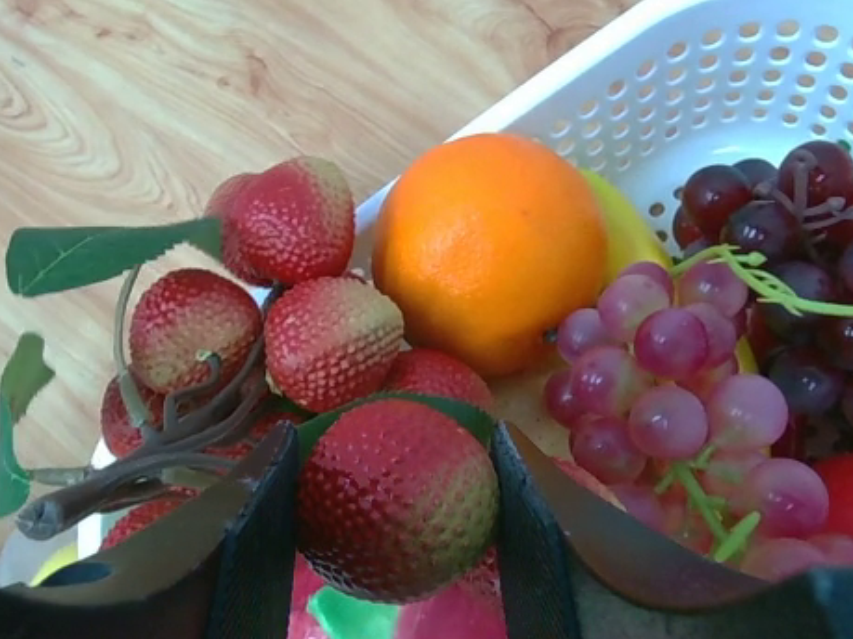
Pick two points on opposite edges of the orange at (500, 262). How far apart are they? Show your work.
Physical size: about 6.4 cm
Edge pixels: (406, 172), (560, 320)
Size in the image = sqrt((560 - 406)^2 + (320 - 172)^2) = 214 px
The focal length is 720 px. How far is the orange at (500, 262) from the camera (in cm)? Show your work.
Depth = focal length * physical size / size in the image = 720 * 6.4 / 214 = 21.5 cm
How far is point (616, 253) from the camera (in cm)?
23.1
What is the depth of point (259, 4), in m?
0.392
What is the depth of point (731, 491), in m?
0.174
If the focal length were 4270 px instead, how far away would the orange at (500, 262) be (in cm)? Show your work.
Depth = focal length * physical size / size in the image = 4270 * 6.4 / 214 = 127.7 cm
